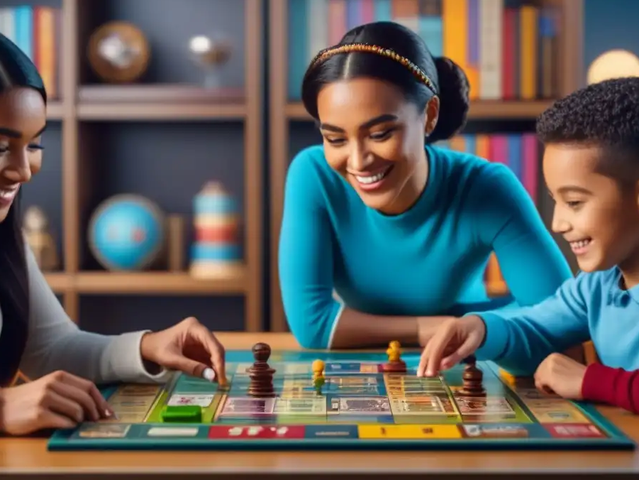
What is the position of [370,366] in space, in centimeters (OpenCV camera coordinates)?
(7, 17, 123)

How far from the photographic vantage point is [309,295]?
1488mm

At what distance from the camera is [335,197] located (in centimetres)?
150

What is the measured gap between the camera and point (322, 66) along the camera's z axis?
1264 millimetres

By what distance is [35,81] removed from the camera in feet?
3.38

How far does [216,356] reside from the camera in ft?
3.73

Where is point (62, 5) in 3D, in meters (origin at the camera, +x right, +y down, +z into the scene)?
(-0.82, -0.75, 2.97)

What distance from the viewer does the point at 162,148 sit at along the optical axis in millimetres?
2976

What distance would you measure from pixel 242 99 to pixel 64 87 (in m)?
0.52

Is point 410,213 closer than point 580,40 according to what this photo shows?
Yes

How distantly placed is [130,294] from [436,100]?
74.8 inches

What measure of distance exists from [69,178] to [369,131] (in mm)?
1689

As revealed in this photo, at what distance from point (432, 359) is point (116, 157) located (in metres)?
2.07

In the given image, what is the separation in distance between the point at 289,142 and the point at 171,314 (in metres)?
0.68

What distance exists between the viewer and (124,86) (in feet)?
8.99

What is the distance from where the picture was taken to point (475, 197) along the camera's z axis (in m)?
1.47

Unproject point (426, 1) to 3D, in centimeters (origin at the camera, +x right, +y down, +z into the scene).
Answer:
(31, -68, 266)

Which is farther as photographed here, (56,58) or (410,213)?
(56,58)

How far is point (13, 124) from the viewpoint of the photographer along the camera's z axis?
1.00 meters

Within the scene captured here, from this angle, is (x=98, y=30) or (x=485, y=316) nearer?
(x=485, y=316)

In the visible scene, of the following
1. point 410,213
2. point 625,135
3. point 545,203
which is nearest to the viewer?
point 625,135

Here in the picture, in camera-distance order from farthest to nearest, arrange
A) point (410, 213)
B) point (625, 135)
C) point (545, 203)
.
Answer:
point (545, 203) → point (410, 213) → point (625, 135)

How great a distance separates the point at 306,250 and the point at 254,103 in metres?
1.28
